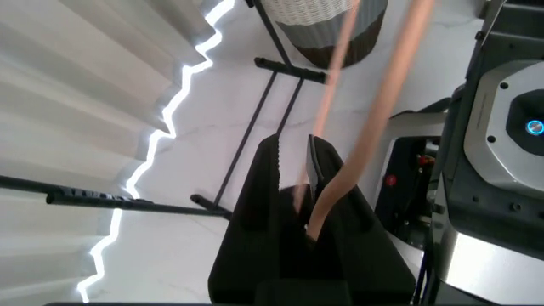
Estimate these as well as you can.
(1) hey which is further back, the surface at (56, 14) or the surface at (305, 84)
Solution: surface at (305, 84)
(2) Can you tell how far the surface at (298, 99) is from the camera (feet)? Digits only.
Solution: 4.2
(3) What is the true 3D distance from the surface at (298, 99) to the surface at (25, 79) (feet)? Digits only.
Solution: 3.3
(4) is the surface at (191, 272) nearer to camera compared to the surface at (25, 79)
(yes/no)
Solution: No
(5) Tell me how far into the scene the surface at (178, 230) sits, measured from the camera. Report lengths in feet. Digits only.
Solution: 4.2
(6) Quick one: depth of the surface at (99, 237) (feet)? Digits only.
Solution: 4.2
